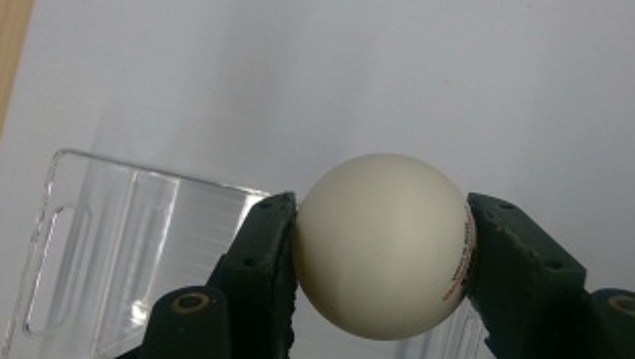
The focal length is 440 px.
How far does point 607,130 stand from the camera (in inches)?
10.98

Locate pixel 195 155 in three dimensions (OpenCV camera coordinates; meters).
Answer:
(-0.092, -0.018, 0.340)

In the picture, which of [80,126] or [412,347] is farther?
[80,126]

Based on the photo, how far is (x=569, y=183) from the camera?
0.28 meters

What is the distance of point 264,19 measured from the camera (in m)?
0.34

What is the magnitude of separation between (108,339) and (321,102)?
246 mm

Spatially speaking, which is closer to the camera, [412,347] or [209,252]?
[412,347]

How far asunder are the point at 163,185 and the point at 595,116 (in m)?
0.31

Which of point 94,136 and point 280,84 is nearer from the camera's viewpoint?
point 280,84

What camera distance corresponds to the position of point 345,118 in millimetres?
317

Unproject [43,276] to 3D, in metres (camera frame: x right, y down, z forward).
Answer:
(-0.220, 0.079, 0.362)

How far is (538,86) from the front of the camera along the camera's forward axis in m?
0.29

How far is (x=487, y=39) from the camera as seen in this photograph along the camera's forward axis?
299mm

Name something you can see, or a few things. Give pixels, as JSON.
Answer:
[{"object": "clear tray", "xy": [104, 252]}, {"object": "white ball", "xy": [382, 244]}]

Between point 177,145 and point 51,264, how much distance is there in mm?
143

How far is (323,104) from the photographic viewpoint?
321mm

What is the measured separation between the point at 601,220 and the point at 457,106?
0.395 feet

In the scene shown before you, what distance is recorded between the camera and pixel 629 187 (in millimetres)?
273
